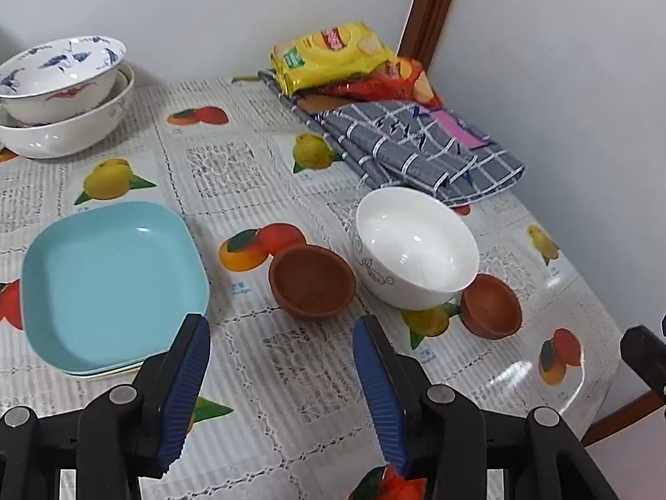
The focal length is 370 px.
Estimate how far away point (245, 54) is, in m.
0.586
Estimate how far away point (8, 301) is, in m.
0.254
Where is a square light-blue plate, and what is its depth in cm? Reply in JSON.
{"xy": [111, 282], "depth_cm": 27.7}
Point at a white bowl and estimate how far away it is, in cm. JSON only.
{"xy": [415, 252], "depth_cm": 35.7}
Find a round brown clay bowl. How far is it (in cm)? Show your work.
Pixel: (312, 282)
Edge pixels: (269, 282), (355, 282)
Apparent span = 355 - 269 = 86 px
True span ~ 7.1 cm
Depth = focal length * true span / apparent span = 370 * 7.1 / 86 = 30.5 cm
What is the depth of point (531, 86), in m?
0.514
